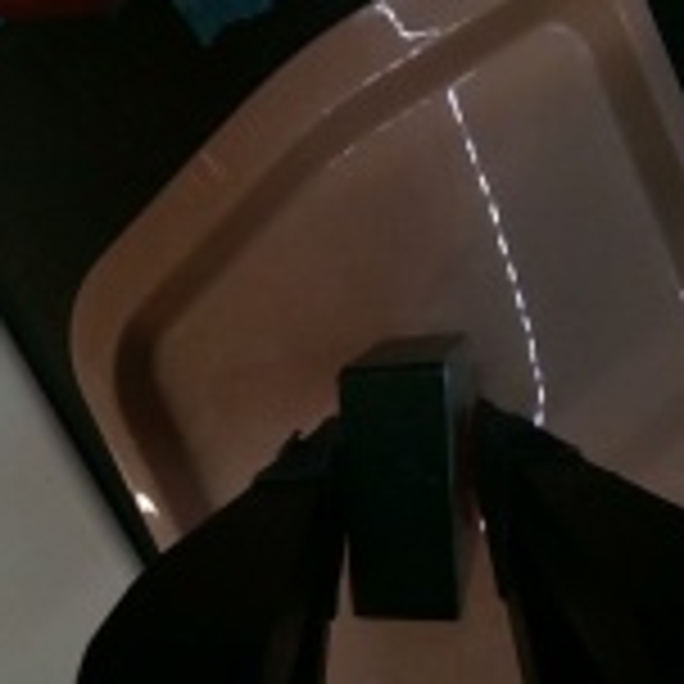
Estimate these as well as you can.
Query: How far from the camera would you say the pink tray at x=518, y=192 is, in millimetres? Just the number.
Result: 175
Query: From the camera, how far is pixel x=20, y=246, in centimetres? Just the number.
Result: 17.6
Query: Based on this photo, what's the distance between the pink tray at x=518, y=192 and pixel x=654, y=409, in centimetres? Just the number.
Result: 5.6
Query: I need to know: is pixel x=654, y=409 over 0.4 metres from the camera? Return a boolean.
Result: False
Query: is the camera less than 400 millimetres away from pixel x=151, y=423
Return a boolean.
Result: True
